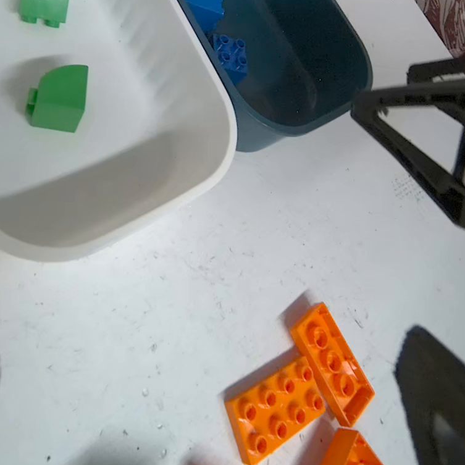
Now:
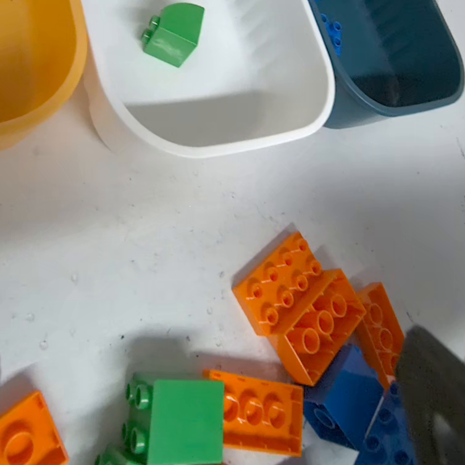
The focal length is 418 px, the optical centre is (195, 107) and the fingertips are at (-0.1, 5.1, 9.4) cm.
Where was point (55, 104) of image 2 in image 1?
out of view
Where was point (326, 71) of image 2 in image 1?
[225, 106]
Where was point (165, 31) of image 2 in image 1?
[45, 102]
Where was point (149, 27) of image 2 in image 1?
[29, 100]
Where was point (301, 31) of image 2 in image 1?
[194, 65]
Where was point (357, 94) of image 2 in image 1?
[261, 122]
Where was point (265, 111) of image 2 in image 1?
[177, 153]
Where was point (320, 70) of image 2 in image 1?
[219, 105]
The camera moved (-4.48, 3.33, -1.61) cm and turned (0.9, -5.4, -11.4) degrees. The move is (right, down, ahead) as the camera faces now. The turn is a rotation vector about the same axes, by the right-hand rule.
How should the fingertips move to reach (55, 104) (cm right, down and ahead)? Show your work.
In image 1: out of view, so can't triangulate
Depth ≈ 18.8 cm
Right of the camera = (x - centre x) * depth / focal length = (55 - 195) * 18.8 / 418 = -6.3 cm
Down from the camera = (y - centre y) * depth / focal length = (104 - 107) * 18.8 / 418 = -0.1 cm
Offset = (right, down, depth) - fingertips = (-6.3, -0.1, 18.8) - (-0.1, 5.1, 9.4) = (-6.2, -5.2, 9.4) cm
Between the fingers? no
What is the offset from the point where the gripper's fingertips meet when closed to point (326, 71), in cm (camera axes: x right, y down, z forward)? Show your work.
In image 1: (225, 106)
Lens distortion: small
Without the rotation = (225, 106) rotated by (-0.9, 5.4, 11.4) degrees = (264, 123)
Parallax in x = 264 - 326 = -62 px
Pixels from centre = 264 - 195 = 69 px
Depth = (focal length * move right - pixels from centre * move ahead) / parallax = (418 * (-4.48) - 69 * (-1.61)) / (-62) = (-1872.64 - (-111.09)) / (-62) = -1761.55 / (-62) = 28.4 cm
Right of the camera ≈ 9.0 cm
Down from the camera ≈ -2.3 cm
Offset = (right, down, depth) - fingertips = (9.0, -2.3, 28.4) - (-0.1, 5.1, 9.4) = (9.1, -7.4, 19.0) cm
Between the fingers? no
